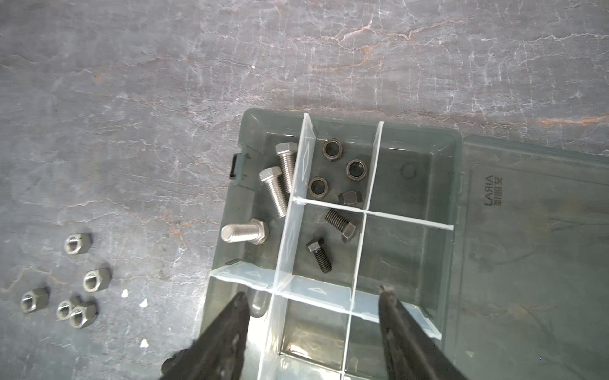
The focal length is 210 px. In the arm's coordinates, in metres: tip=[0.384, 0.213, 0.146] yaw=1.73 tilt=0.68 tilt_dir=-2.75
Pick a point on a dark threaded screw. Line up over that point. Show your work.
Dark threaded screw: at (314, 246)
Going straight down, the gripper lands at: (332, 263)
Offset right in the picture ≈ -0.017 m
Offset up in the picture ≈ 0.017 m
Picture right, in the arm's axes = (cos(yaw), sin(yaw)) = (cos(1.73), sin(1.73)) = (-0.159, 0.987)
Picture up, in the arm's axes = (-sin(yaw), cos(yaw)) = (-0.987, -0.159)
Move = offset right × picture right + offset up × picture up = -0.017 × (-0.159, 0.987) + 0.017 × (-0.987, -0.159) = (-0.014, -0.019) m
Goal = tip + move = (0.384, 0.213) + (-0.014, -0.019) = (0.370, 0.194) m
Distance to move = √((-0.014)² + (-0.019)²) = 0.024 m
Lined up before moving (within 0.02 m)? 0.024 ≥ 0.02, so no
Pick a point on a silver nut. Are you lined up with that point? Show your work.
Silver nut: at (96, 281)
Going straight down, the gripper lands at: (332, 263)
Offset right in the picture ≈ -0.295 m
Offset up in the picture ≈ -0.031 m
Picture right, in the arm's axes = (cos(yaw), sin(yaw)) = (cos(1.73), sin(1.73)) = (-0.159, 0.987)
Picture up, in the arm's axes = (-sin(yaw), cos(yaw)) = (-0.987, -0.159)
Move = offset right × picture right + offset up × picture up = -0.295 × (-0.159, 0.987) + (-0.031) × (-0.987, -0.159) = (0.078, -0.286) m
Goal = tip + move = (0.384, 0.213) + (0.078, -0.286) = (0.462, -0.073) m
Distance to move = √(0.078² + (-0.286)²) = 0.296 m
Lined up (within 0.02 m)? 0.296 ≥ 0.02, so no
